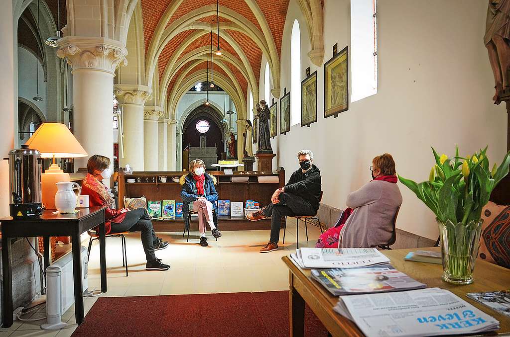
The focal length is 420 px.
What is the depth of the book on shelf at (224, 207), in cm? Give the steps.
Endpoints: (223, 199), (223, 215)
Actual size: about 31.0 cm
Size in pixels = 215 - 199 = 16 px
Depth = focal length * actual size / size in pixels = 420 * 31.0 / 16 = 813.8 cm
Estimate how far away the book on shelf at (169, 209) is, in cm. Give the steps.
Endpoints: (168, 200), (168, 217)
Actual size: about 32.0 cm
Size in pixels = 217 - 200 = 17 px
Depth = focal length * actual size / size in pixels = 420 * 32.0 / 17 = 790.6 cm
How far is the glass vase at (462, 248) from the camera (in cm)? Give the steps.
Endpoints: (459, 223), (459, 284)
Actual size: about 24.1 cm
Size in pixels = 284 - 223 = 61 px
Depth = focal length * actual size / size in pixels = 420 * 24.1 / 61 = 165.9 cm
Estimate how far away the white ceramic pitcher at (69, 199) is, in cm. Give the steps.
Endpoints: (67, 181), (67, 213)
Actual size: about 26.5 cm
Size in pixels = 213 - 181 = 32 px
Depth = focal length * actual size / size in pixels = 420 * 26.5 / 32 = 347.8 cm
